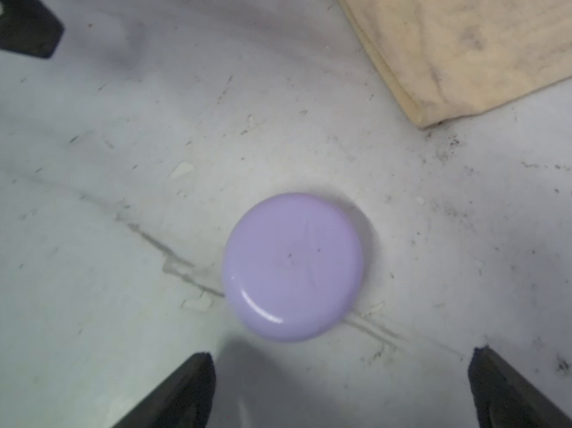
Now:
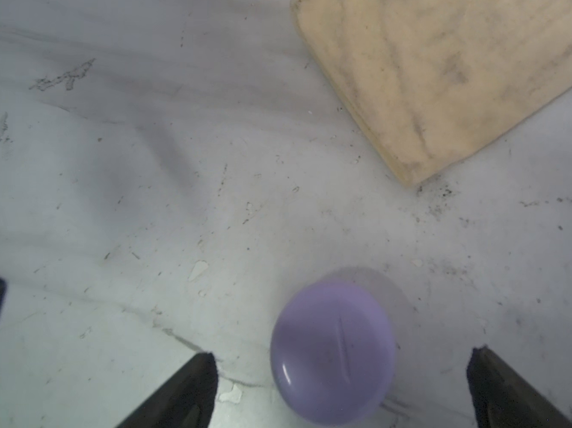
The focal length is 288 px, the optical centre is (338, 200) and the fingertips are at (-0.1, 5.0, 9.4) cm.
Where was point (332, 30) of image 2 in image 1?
out of view
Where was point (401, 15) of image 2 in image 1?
out of view
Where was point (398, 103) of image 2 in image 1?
[418, 54]
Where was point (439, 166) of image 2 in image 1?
[452, 112]
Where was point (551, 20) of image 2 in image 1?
[560, 17]
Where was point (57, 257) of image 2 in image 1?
[9, 131]
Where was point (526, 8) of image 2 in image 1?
[539, 4]
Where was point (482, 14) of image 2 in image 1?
[500, 0]
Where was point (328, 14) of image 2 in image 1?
out of view
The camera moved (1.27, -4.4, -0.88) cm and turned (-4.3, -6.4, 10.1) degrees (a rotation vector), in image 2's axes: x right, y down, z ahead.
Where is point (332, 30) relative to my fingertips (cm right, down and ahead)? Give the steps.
In image 1: out of view, so can't triangulate
Depth by eye ≈ 16.7 cm
Right of the camera ≈ -0.4 cm
Down from the camera ≈ -9.2 cm
Offset = (right, down, depth) − fingertips = (-0.4, -9.2, 16.7) − (-0.1, 5.0, 9.4) = (-0.3, -14.2, 7.3) cm
Between the fingers? no
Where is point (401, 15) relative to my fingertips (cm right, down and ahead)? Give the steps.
In image 1: out of view, so can't triangulate
Depth by eye ≈ 16.5 cm
Right of the camera ≈ 3.6 cm
Down from the camera ≈ -9.9 cm
Offset = (right, down, depth) − fingertips = (3.6, -9.9, 16.5) − (-0.1, 5.0, 9.4) = (3.7, -14.9, 7.1) cm
Between the fingers? no
